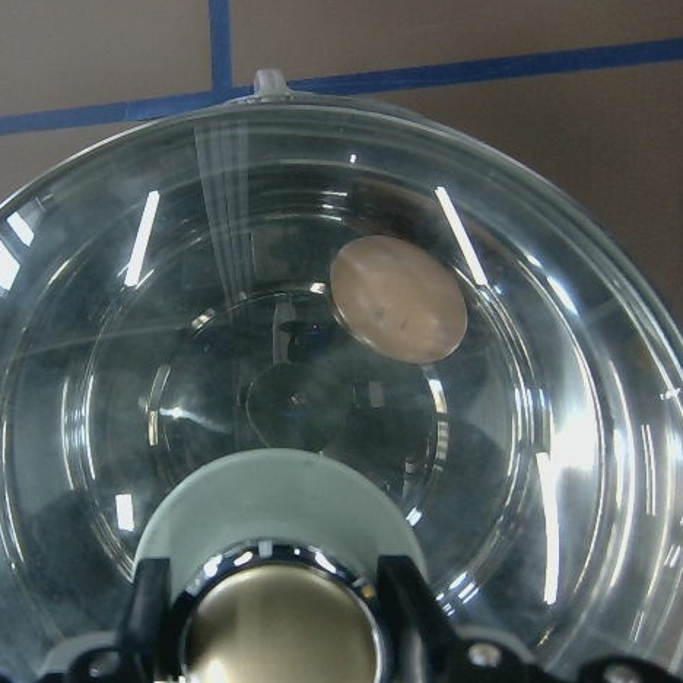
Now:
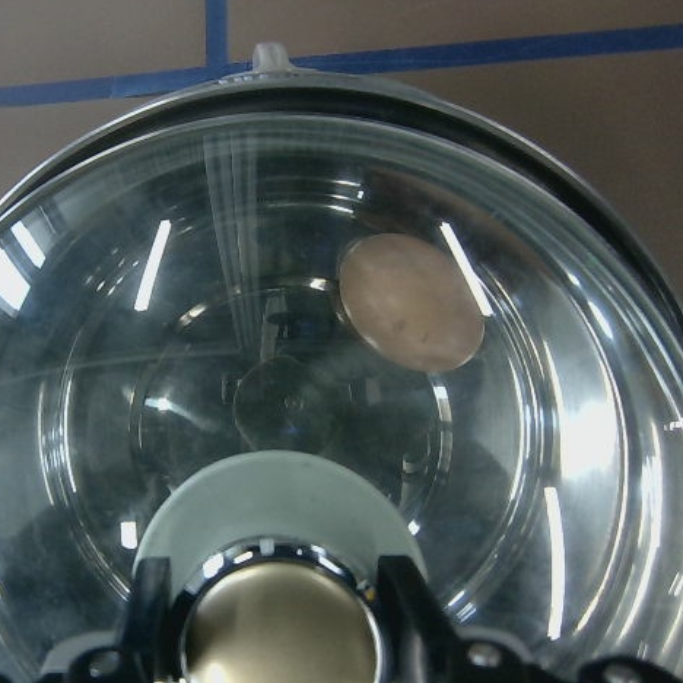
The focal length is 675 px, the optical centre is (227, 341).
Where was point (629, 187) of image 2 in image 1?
[611, 193]
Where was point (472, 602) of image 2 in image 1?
[473, 582]
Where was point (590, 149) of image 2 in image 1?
[573, 158]
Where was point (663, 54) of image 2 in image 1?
[638, 69]
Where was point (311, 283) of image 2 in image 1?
[311, 288]
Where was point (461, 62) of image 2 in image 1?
[450, 80]
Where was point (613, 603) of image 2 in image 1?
[596, 572]
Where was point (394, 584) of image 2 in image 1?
on the gripper
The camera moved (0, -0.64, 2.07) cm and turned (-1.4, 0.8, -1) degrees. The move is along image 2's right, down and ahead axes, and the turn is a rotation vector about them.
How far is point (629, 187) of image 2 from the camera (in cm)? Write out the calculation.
In image 1: (611, 193)
Lens distortion: small
Corrected for the turn = (611, 193) rotated by (1.4, -0.8, 1) degrees = (603, 183)
Shift in x = 603 − 629 = -26 px
Pixels from centre = 603 − 227 = 376 px
Depth = (focal length × move right − pixels from centre × move ahead) ÷ shift = (675 × 0 − 376 × 2.07) ÷ (-26) = (0 − 778.32) ÷ (-26) = -778.32 ÷ (-26) = 29.9 cm
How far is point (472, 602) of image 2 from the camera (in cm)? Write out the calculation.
In image 1: (473, 582)
Lens distortion: small
Corrected for the turn = (473, 582) rotated by (1.4, -0.8, 1) degrees = (456, 567)
Shift in y = 567 − 602 = -35 px
Pixels from centre = 567 − 341 = 226 px
Depth = (focal length × move down − pixels from centre × move ahead) ÷ shift = (675 × (-0.64) − 226 × 2.07) ÷ (-35) = (-432 − 467.82) ÷ (-35) = -899.82 ÷ (-35) = 25.7 cm
